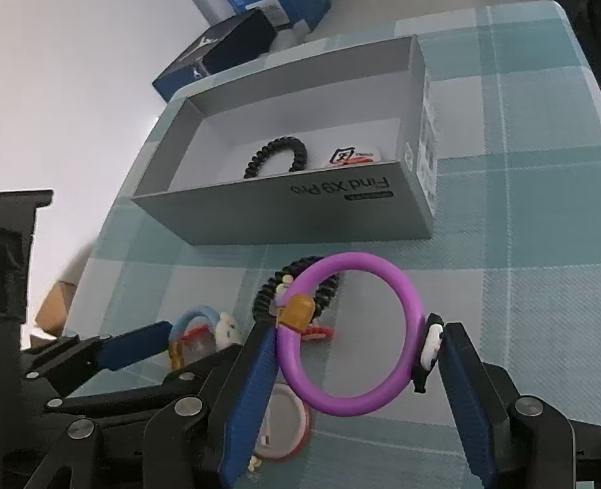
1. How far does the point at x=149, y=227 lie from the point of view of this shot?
It's 328 millimeters away.
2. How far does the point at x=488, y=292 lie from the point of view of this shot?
It's 163 millimeters away.
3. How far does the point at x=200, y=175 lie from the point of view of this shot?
It's 294 millimeters away.
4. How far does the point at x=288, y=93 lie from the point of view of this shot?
It's 253 millimeters away.
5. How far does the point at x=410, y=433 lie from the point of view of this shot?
It's 150 millimeters away.
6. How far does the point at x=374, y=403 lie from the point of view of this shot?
It's 107 millimeters away.
